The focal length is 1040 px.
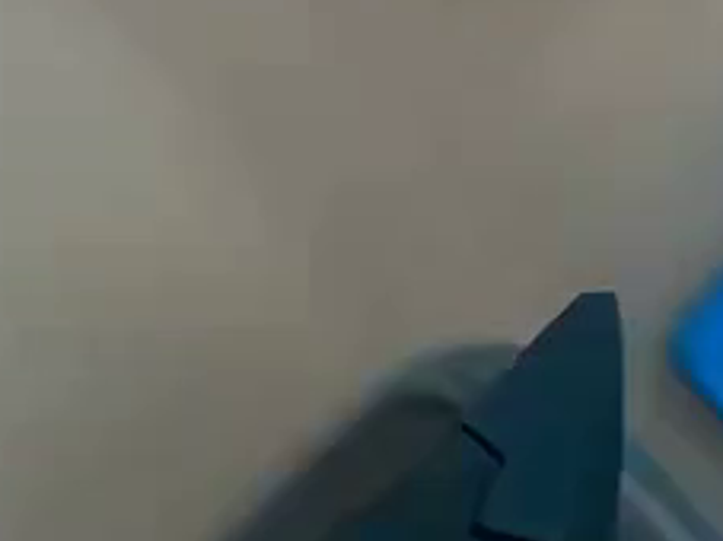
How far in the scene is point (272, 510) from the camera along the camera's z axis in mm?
246

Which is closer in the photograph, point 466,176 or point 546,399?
point 546,399

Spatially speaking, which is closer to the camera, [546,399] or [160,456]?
[546,399]

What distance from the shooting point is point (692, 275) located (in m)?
0.257

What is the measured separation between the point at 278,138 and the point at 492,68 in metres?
0.054

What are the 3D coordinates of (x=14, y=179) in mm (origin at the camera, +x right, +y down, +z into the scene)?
(-72, -20, 245)

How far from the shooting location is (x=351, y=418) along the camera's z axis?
0.815 ft

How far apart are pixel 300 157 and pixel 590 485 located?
0.618 ft

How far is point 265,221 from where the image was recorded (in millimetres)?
249

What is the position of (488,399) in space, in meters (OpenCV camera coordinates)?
(0.010, 0.010, 0.081)

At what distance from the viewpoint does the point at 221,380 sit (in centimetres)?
24.7

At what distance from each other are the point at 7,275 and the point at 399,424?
0.089m

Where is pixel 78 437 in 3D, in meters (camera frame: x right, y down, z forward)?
(-0.057, 0.035, 0.244)

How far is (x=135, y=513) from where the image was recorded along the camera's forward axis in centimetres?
24.4

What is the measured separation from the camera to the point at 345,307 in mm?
250

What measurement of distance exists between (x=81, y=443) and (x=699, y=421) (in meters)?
0.141

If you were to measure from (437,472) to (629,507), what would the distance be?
0.183m

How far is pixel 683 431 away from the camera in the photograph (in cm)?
25.5

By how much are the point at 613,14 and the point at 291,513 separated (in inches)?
5.61

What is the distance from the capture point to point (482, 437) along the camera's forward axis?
0.074 metres
